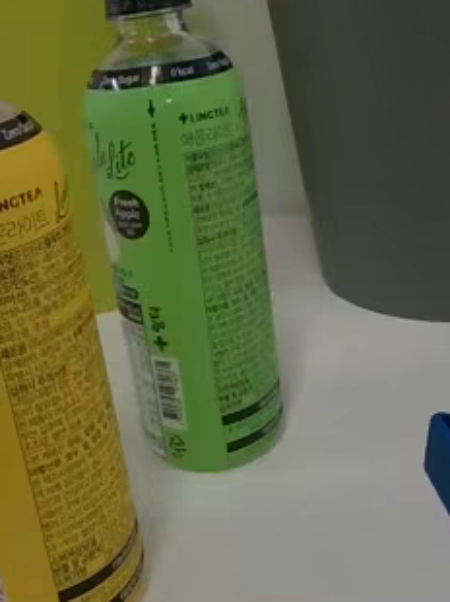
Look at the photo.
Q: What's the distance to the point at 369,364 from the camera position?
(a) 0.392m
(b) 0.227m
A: a
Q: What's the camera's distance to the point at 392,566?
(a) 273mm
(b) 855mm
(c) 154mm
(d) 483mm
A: a
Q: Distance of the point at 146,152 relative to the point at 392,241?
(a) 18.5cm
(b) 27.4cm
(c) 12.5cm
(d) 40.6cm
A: a
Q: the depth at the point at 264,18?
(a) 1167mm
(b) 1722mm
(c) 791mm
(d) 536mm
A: d
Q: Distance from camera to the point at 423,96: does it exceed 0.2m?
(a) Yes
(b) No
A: a
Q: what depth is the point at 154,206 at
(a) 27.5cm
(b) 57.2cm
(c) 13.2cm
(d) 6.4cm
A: a
